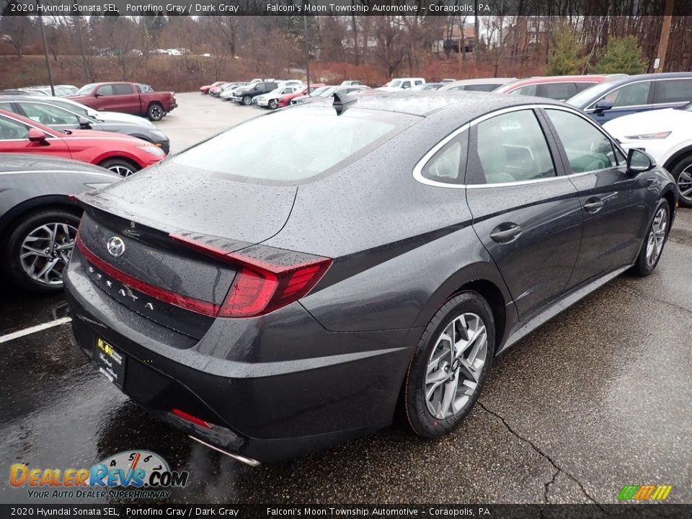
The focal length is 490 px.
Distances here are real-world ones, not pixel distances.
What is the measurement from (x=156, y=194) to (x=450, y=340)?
1477mm

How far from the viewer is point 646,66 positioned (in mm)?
25562

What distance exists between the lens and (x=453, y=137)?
2.39 metres

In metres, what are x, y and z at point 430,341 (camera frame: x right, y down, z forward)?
(0.36, 0.35, 2.10)

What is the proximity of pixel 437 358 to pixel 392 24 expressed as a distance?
55505mm

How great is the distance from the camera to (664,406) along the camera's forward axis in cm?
261

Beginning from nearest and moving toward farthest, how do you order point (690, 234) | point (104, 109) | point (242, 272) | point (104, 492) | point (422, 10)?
point (242, 272) → point (104, 492) → point (690, 234) → point (104, 109) → point (422, 10)

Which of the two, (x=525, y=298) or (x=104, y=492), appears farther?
(x=525, y=298)

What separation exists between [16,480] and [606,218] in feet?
11.8

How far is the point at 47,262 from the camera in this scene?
394 centimetres

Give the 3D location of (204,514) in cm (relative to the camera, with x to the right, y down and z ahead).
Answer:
(-56, 102, 196)

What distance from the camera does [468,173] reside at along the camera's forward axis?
7.91 ft

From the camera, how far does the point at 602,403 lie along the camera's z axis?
104 inches

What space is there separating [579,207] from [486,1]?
53686 millimetres

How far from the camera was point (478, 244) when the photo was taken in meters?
2.28

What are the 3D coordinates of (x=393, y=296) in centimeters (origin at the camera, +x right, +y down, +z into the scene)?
(19, 15, 192)

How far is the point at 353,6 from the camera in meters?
54.3

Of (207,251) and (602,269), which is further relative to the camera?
(602,269)

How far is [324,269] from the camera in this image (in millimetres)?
1752

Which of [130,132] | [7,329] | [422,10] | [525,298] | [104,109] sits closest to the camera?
[525,298]

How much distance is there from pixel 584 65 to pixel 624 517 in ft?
106

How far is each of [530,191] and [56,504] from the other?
2.68m
